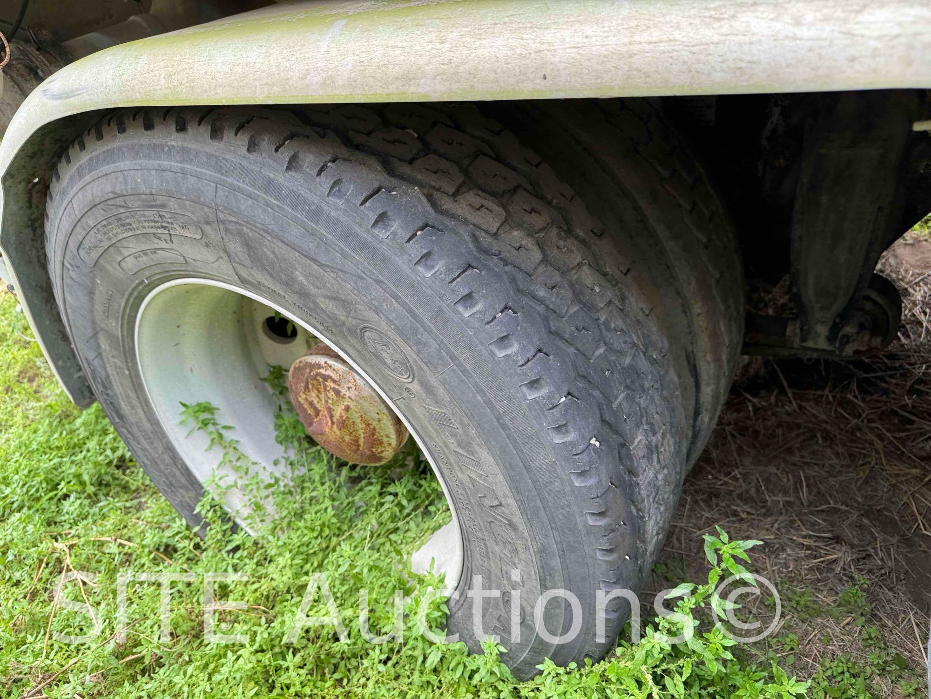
What size is the rusty hub cap along its longest edge? Round it. Around 0.16 m.
Which is nearer in depth, the rusty hub cap or the white wheel rim? The rusty hub cap.
Could you tell me how long the white wheel rim is in the real world? Round it. Around 0.59 m.
Not the pixel distance, the real one: how far is the white wheel rim near (229, 375) from the rusty hub cap near (342, 409)? Round it. Around 0.32 m.
